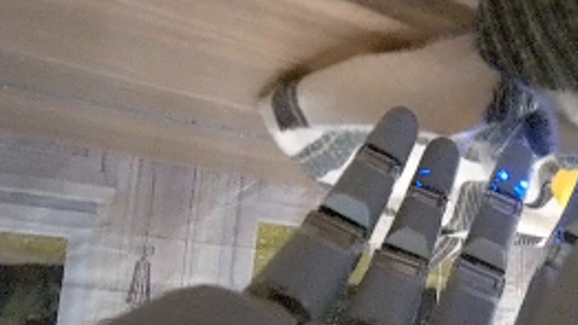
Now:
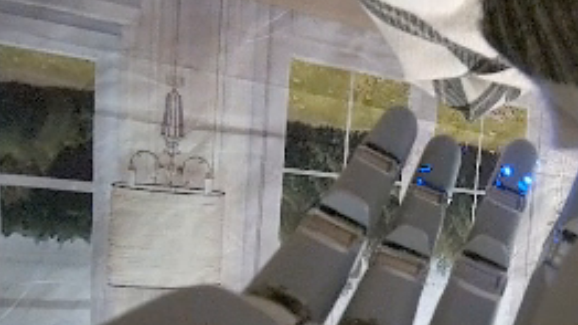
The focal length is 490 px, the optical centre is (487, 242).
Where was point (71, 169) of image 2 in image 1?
out of view
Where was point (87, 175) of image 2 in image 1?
out of view
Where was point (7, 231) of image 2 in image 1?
out of view
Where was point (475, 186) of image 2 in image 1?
out of view
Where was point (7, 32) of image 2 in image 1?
out of view
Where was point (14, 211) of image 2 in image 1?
out of view
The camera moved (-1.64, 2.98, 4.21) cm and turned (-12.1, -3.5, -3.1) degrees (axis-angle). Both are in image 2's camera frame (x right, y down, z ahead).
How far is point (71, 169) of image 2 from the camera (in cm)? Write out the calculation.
In image 1: out of view, so can't triangulate
Depth ≈ 53.0 cm
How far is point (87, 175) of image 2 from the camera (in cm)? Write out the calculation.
In image 1: out of view, so can't triangulate
Depth ≈ 53.7 cm
